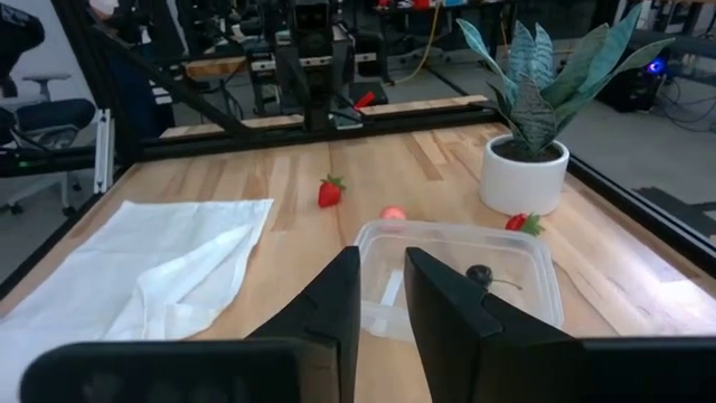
<question>Which ways, and how much each, should the gripper shift so its fingertips land on the plant at (x=540, y=99)? Report lengths in centimeters.</question>
<answer>right 18.2 centimetres, then up 2.2 centimetres, then forward 29.7 centimetres</answer>
